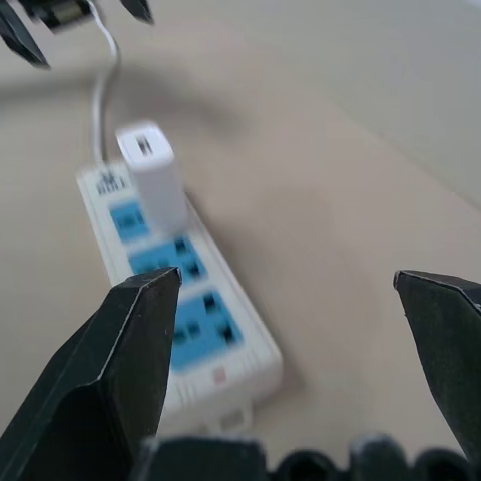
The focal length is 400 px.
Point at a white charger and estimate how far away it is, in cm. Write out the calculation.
Location: (147, 152)
Endpoints: (135, 186), (177, 170)
Size in the image = sqrt((177 - 135)**2 + (186 - 170)**2) = 45 px
Real size ~ 2.2 cm
Depth = focal length * real size / size in the image = 400 * 2.2 / 45 = 19.6 cm
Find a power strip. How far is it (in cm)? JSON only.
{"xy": [225, 355], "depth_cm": 17.0}
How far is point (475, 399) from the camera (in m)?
0.071
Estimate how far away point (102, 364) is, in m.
0.060
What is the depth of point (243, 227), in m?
0.265
